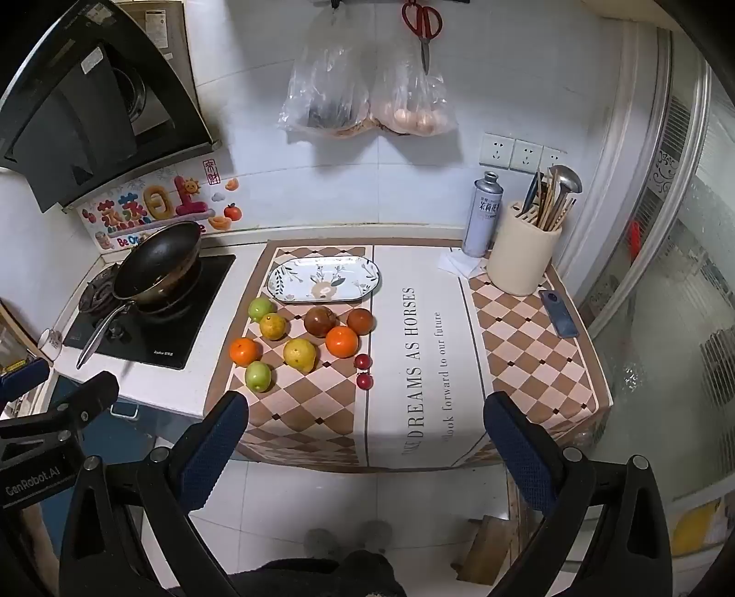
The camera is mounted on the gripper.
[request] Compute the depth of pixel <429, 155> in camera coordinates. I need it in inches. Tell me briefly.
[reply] Depth: 24.9 inches.
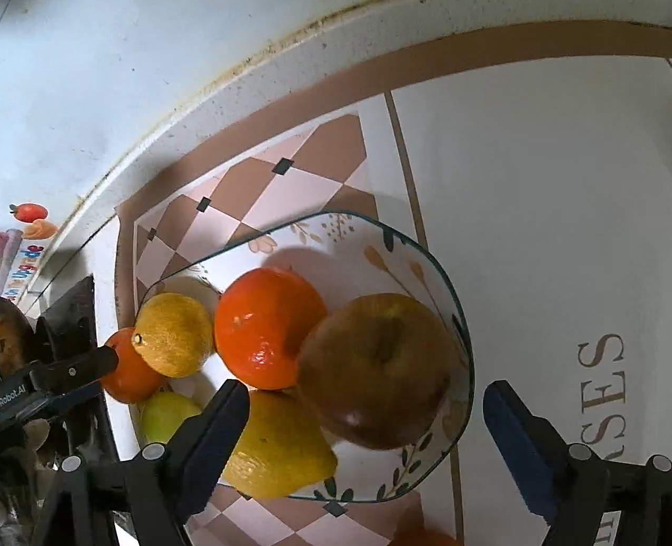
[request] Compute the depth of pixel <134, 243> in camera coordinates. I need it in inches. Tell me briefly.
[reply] Depth: 12.2 inches.
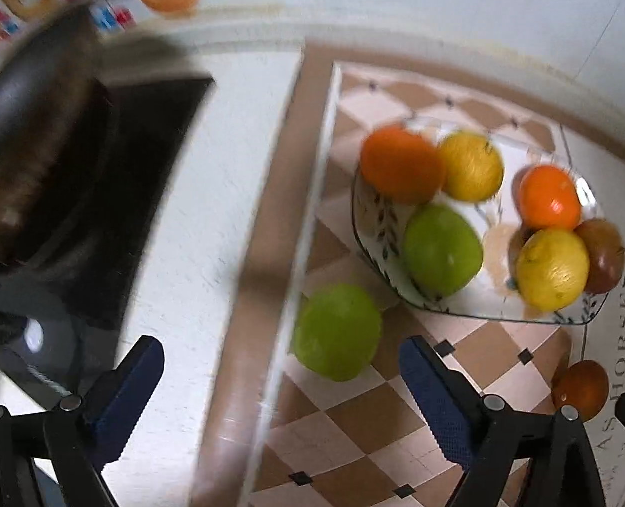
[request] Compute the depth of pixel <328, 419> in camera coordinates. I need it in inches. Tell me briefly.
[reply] Depth: 7.8 inches.
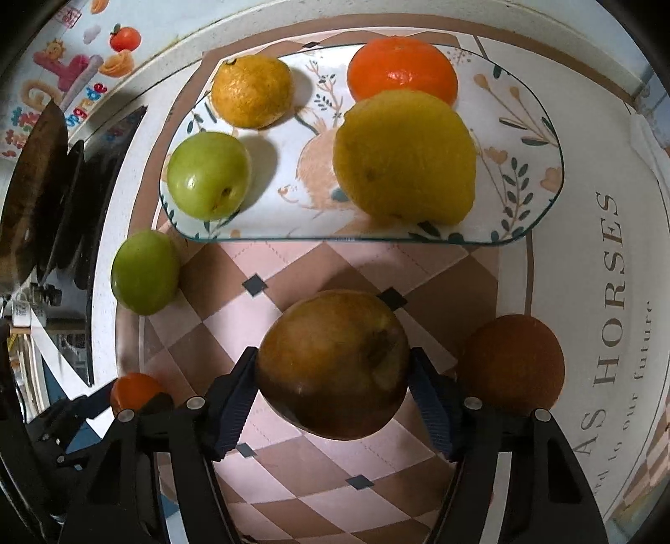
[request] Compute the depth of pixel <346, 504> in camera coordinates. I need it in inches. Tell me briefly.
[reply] Depth: 5.1 inches.
